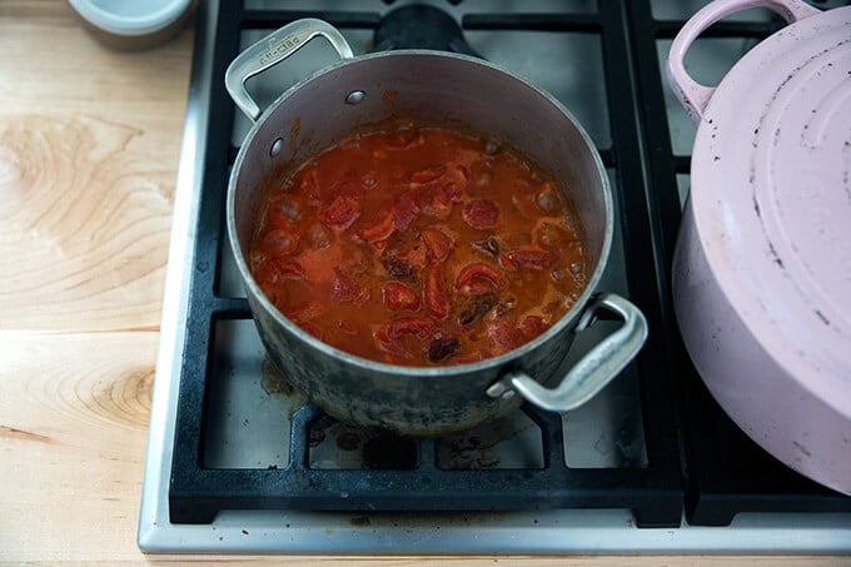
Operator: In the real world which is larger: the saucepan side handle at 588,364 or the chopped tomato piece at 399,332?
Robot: The saucepan side handle
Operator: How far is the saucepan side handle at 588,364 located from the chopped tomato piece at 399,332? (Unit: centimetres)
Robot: 15.6 centimetres
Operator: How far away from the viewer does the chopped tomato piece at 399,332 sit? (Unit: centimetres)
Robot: 98.2 centimetres
